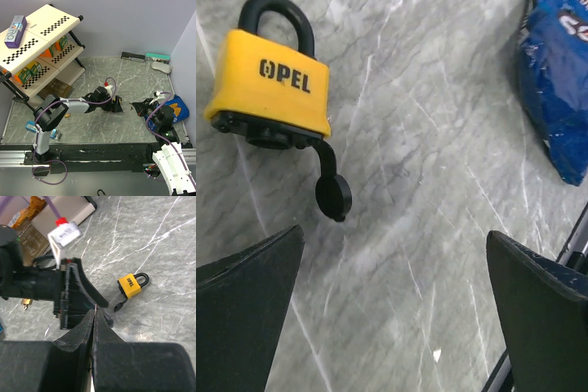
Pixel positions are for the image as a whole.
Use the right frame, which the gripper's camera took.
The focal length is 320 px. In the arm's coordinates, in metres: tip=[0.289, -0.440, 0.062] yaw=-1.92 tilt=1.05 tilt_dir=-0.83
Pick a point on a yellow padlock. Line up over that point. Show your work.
Yellow padlock: pixel (269, 82)
Going straight down, the gripper lands at: (347, 228)
Gap right in the image ≈ -0.052 m
Gap up in the image ≈ 0.065 m
Image right, in the arm's axes = (cos(yaw), sin(yaw)) = (cos(-1.92), sin(-1.92)) = (-0.342, -0.940)
Image up, in the arm's axes = (-sin(yaw), cos(yaw)) = (0.940, -0.342)
Move = gap right · image right + gap up · image up = -0.052 · (-0.342, -0.940) + 0.065 · (0.940, -0.342) = (0.079, 0.027) m
Goal = tip + move = (0.289, -0.440) + (0.079, 0.027) = (0.368, -0.413) m
Distance to move = √(0.079² + 0.027²) = 0.083 m
Already lined up (within 0.02 m)? 0.083 ≥ 0.02, so no
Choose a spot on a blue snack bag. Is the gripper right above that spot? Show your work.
Blue snack bag: pixel (587, 82)
Going straight down, the gripper lands at: (347, 228)
Gap right in the image ≈ 0.197 m
Gap up in the image ≈ 0.117 m
Image right, in the arm's axes = (cos(yaw), sin(yaw)) = (cos(-1.92), sin(-1.92)) = (-0.342, -0.940)
Image up, in the arm's axes = (-sin(yaw), cos(yaw)) = (0.940, -0.342)
Move = gap right · image right + gap up · image up = 0.197 · (-0.342, -0.940) + 0.117 · (0.940, -0.342) = (0.043, -0.225) m
Goal = tip + move = (0.289, -0.440) + (0.043, -0.225) = (0.332, -0.665) m
Distance to move = √(0.043² + (-0.225)²) = 0.229 m
Lined up (within 0.02 m)? 0.229 ≥ 0.02, so no
